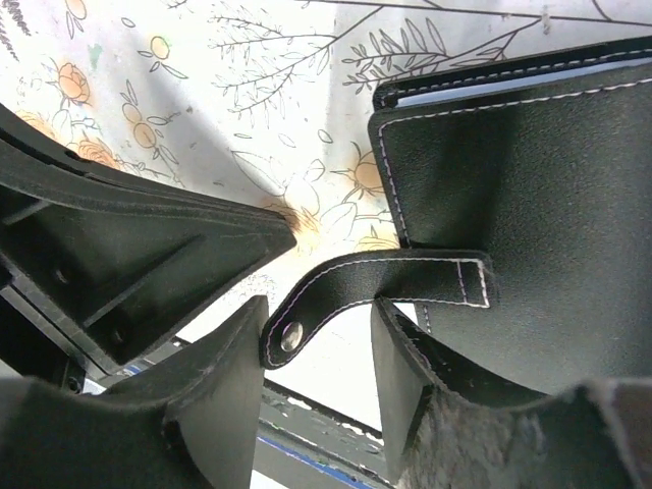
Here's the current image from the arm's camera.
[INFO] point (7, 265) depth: 0.123 meters.
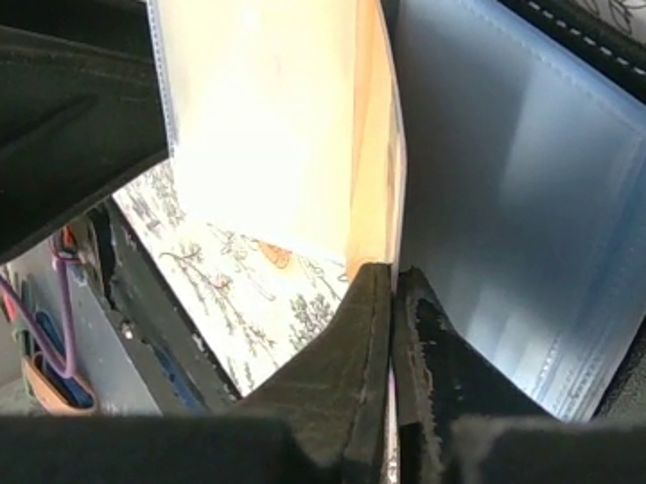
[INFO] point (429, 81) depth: 0.141 meters.
